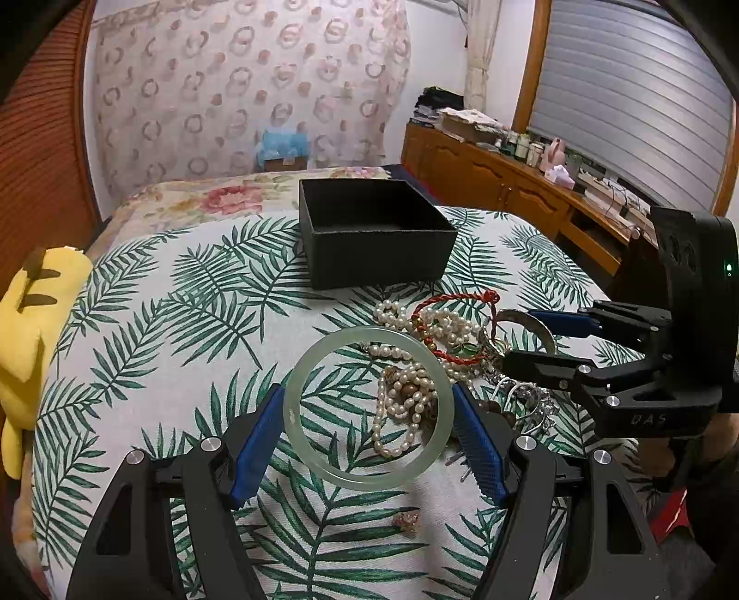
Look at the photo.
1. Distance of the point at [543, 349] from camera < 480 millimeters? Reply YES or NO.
YES.
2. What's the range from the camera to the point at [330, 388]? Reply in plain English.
The depth is 180 millimeters.
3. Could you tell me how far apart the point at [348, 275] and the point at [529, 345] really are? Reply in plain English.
That's roughly 177 millimeters.
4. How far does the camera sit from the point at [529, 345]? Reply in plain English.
231 millimeters.
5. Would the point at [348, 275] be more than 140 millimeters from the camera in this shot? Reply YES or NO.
YES.
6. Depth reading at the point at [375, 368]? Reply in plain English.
The depth is 196 millimeters.
